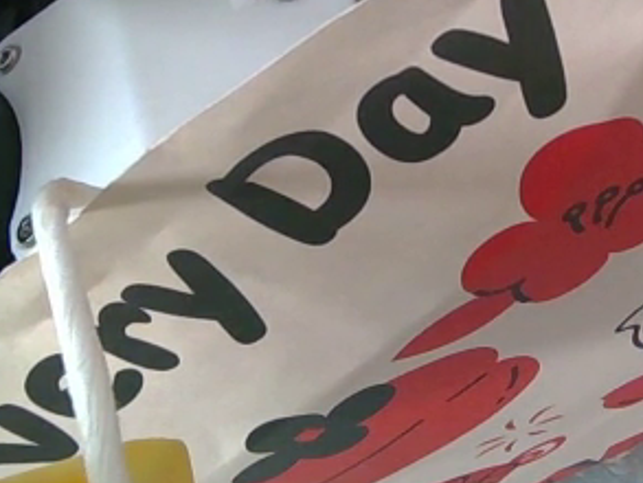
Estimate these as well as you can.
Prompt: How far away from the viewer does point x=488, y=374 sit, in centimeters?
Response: The camera is 15.4 centimeters from point x=488, y=374.

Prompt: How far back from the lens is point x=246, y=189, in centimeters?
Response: Its depth is about 9.5 centimeters.

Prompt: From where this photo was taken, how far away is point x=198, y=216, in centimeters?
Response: Point x=198, y=216 sits about 9.7 centimeters away.

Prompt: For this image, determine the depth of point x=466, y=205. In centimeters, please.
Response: 10.5 centimeters or so.

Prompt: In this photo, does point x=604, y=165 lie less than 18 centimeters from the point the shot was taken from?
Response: Yes.

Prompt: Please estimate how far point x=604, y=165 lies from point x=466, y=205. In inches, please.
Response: It comes to 0.7 inches.

